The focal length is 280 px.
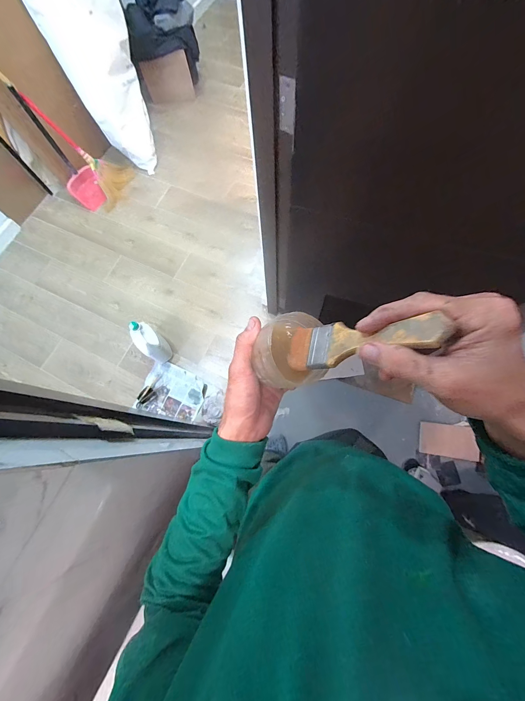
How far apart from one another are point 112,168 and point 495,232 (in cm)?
240.8

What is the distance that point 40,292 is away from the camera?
198.0 centimetres

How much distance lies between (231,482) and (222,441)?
0.046m

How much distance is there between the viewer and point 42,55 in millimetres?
1601

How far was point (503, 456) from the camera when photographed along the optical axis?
24.7 centimetres

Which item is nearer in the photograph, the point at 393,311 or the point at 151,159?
the point at 393,311

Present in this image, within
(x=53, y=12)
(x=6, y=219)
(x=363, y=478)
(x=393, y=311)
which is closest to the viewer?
(x=393, y=311)

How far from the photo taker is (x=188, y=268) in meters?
1.868

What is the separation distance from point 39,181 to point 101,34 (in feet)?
3.318

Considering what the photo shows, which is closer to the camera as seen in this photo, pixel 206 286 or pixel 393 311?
pixel 393 311

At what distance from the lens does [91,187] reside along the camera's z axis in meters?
2.062

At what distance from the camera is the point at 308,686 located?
174 mm

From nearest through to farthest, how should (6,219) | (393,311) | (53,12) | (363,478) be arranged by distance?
(393,311) < (363,478) < (53,12) < (6,219)

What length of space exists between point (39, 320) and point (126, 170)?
1.267 m

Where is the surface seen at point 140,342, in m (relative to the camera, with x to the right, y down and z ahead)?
(-0.632, -0.039, 1.454)

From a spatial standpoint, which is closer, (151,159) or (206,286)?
(206,286)

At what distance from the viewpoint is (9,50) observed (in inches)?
58.23

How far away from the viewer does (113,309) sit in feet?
5.967

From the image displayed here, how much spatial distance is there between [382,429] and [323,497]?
1.260 m

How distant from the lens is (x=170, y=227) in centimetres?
198.3

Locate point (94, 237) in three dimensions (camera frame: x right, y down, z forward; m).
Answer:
(-1.177, -0.790, 1.971)

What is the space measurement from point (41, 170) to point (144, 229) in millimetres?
871

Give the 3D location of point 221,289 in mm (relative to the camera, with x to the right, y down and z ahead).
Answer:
(-264, -392, 1813)
